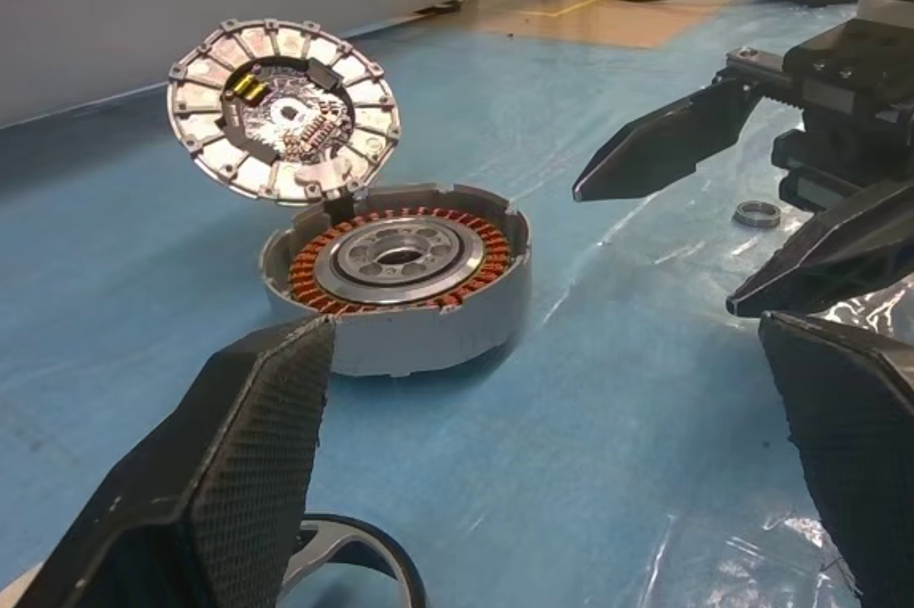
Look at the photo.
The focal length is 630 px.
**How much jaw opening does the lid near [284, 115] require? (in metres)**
0.089 metres

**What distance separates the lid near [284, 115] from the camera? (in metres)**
0.255 metres

